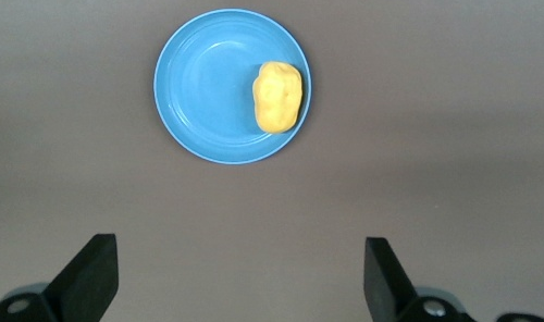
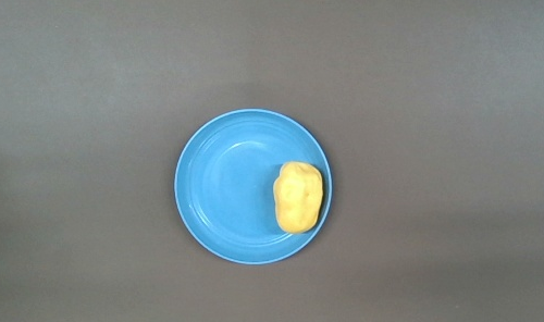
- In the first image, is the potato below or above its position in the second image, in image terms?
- Above
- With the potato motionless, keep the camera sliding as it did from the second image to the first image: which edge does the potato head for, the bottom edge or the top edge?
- The top edge
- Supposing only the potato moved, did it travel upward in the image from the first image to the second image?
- No
